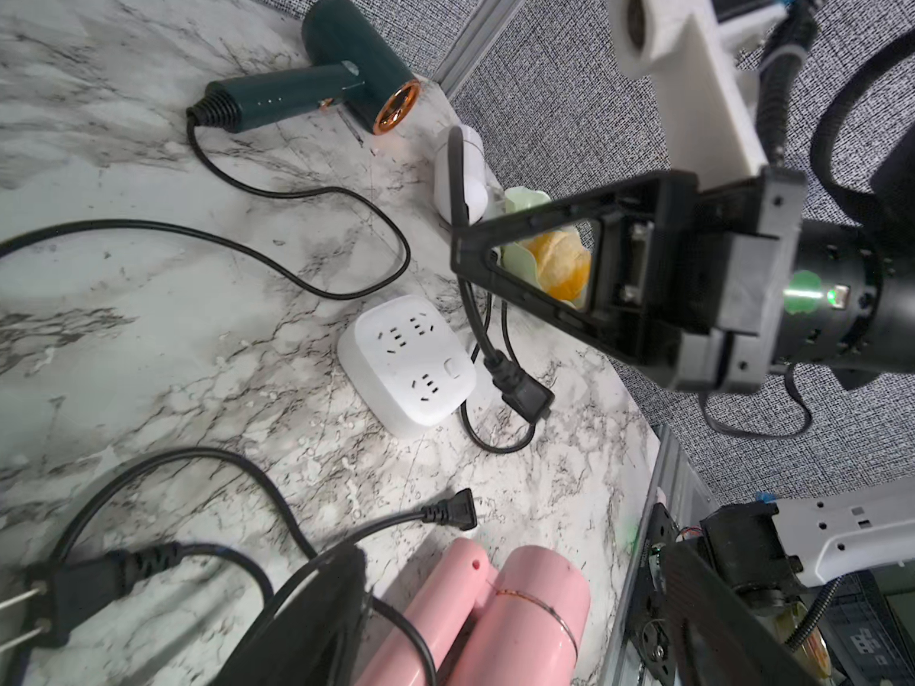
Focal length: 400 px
Are my finger tips less than 40 cm off from the white square power strip seen at (403, 356)? Answer yes or no.
yes

Are my finger tips less than 10 cm off from the black plug seen at (71, 591)? Answer yes or no.
no

